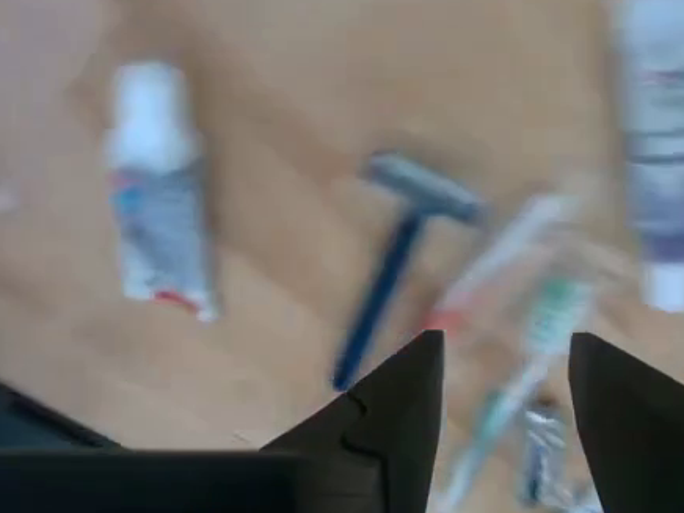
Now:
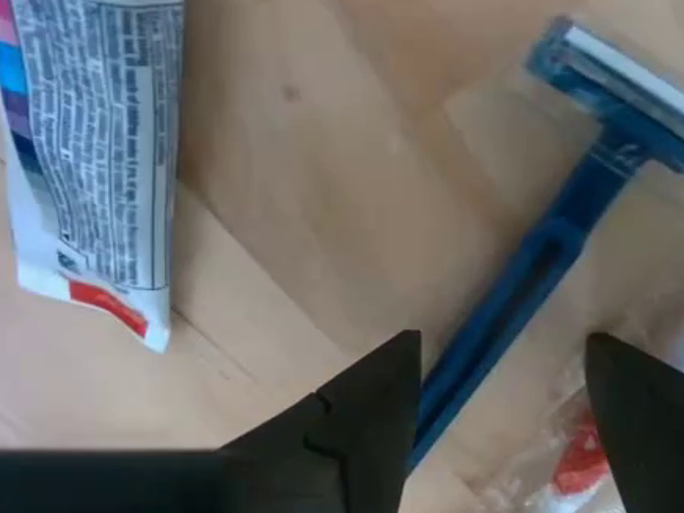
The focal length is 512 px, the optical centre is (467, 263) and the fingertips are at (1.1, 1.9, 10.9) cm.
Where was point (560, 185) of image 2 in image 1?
[397, 227]
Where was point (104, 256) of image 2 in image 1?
[172, 276]
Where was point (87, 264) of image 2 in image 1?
[163, 281]
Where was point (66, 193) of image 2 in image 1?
[154, 249]
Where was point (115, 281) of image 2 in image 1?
[179, 287]
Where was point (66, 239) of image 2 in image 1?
[152, 269]
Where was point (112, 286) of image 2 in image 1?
[177, 290]
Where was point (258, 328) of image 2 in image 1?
[262, 303]
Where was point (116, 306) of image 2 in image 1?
[181, 299]
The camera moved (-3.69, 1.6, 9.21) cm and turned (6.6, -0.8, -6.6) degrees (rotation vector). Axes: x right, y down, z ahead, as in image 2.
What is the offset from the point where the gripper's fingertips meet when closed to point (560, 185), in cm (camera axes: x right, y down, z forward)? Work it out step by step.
In image 1: (397, 227)
Lens distortion: small
Corrected for the turn = (397, 227) rotated by (-6.6, 0.8, 6.6) degrees = (406, 279)
Parallax in x = 406 − 560 = -154 px
Pixels from centre = 406 − 467 = -61 px
Depth = (focal length × move right − pixels from centre × move ahead) ÷ parallax = (512 × (-3.69) − (-61) × 9.21) ÷ (-154) = (-1889.28 − (-561.81)) ÷ (-154) = -1327.47 ÷ (-154) = 8.6 cm
Right of the camera = (x − centre x) × depth ÷ focal length = (560 − 467) × 8.6 ÷ 512 = 1.6 cm
Down from the camera = (y − centre y) × depth ÷ focal length = (185 − 263) × 8.6 ÷ 512 = -1.3 cm
Offset = (right, down, depth) − fingertips = (1.6, -1.3, 8.6) − (1.1, 1.9, 10.9) = (0.5, -3.2, -2.3) cm
Is that point where the fingertips would close? no
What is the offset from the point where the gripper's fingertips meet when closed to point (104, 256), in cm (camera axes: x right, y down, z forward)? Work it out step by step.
In image 1: (172, 276)
Lens distortion: small
Corrected for the turn = (172, 276) rotated by (-6.6, 0.8, 6.6) degrees = (177, 301)
Parallax in x = 177 − 104 = 73 px
Pixels from centre = 177 − 467 = -290 px
Depth = (focal length × move right − pixels from centre × move ahead) ÷ parallax = (512 × (-3.69) − (-290) × 9.21) ÷ 73 = (-1889.28 − (-2670.9)) ÷ 73 = 781.62 ÷ 73 = 10.7 cm
Right of the camera = (x − centre x) × depth ÷ focal length = (104 − 467) × 10.7 ÷ 512 = -7.6 cm
Down from the camera = (y − centre y) × depth ÷ focal length = (256 − 263) × 10.7 ÷ 512 = -0.1 cm
Offset = (right, down, depth) − fingertips = (-7.6, -0.1, 10.7) − (1.1, 1.9, 10.9) = (-8.7, -2.0, -0.2) cm
Is that point where the fingertips would close? no
